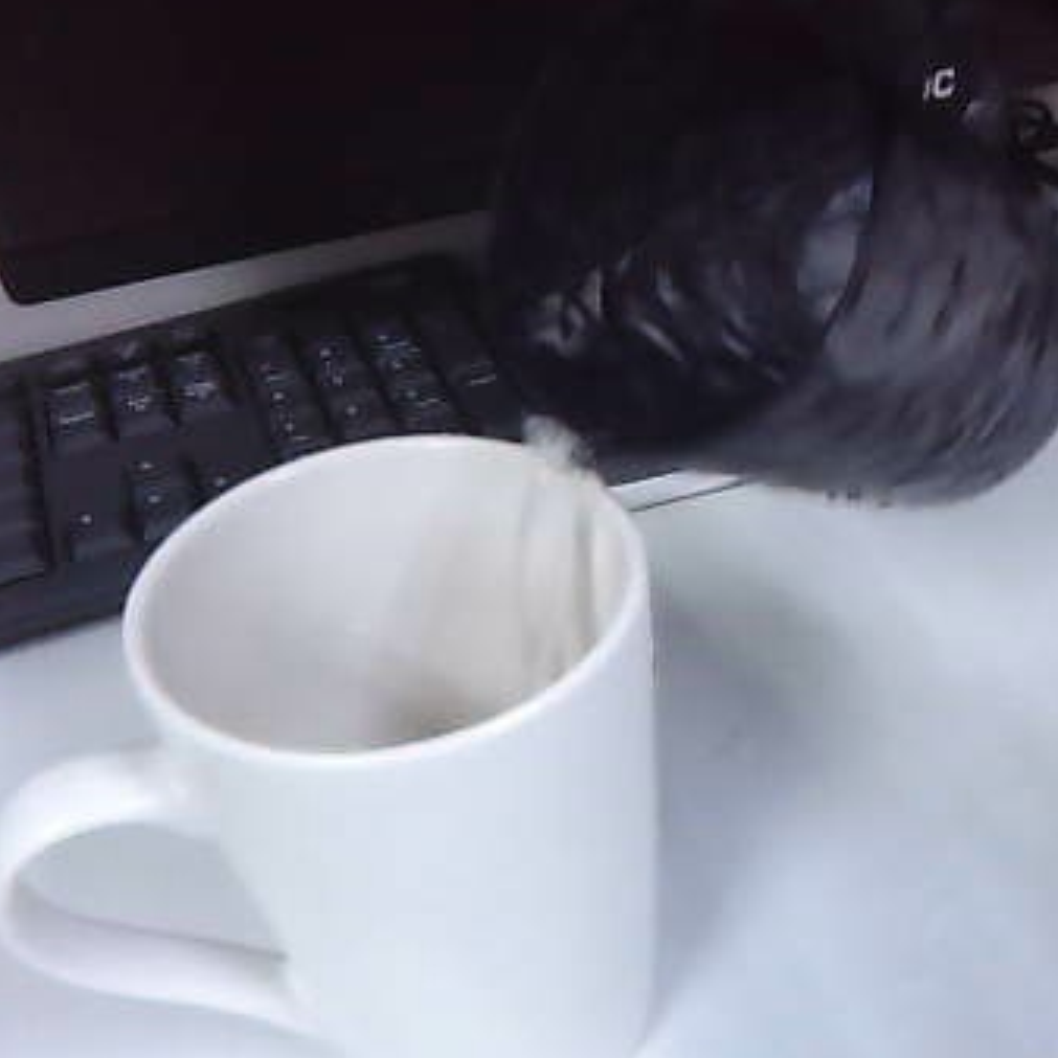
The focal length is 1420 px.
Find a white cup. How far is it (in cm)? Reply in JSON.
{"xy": [390, 648], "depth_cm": 28.1}
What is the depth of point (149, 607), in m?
0.232
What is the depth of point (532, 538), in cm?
26.4
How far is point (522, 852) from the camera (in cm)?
22.9
